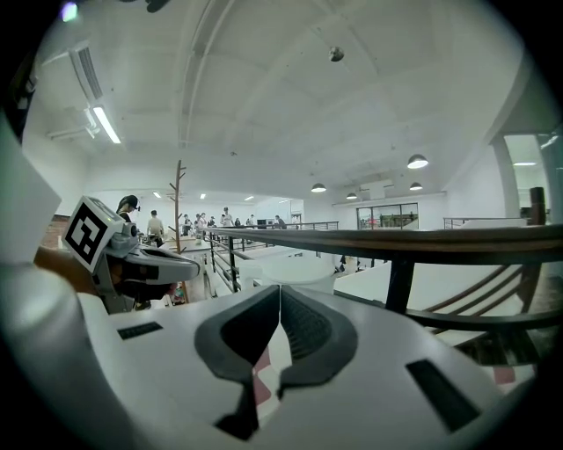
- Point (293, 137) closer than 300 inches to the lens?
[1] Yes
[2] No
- [1] Yes
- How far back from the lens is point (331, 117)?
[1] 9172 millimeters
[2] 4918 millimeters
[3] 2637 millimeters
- [3] 2637 millimeters
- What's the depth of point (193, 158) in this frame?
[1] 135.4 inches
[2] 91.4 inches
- [1] 135.4 inches
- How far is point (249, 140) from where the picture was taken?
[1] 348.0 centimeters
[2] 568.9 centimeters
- [1] 348.0 centimeters
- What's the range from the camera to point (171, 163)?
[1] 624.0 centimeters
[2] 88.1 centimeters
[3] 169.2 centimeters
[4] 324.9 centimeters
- [4] 324.9 centimeters
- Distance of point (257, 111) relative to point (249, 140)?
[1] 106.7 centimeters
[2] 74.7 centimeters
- [1] 106.7 centimeters
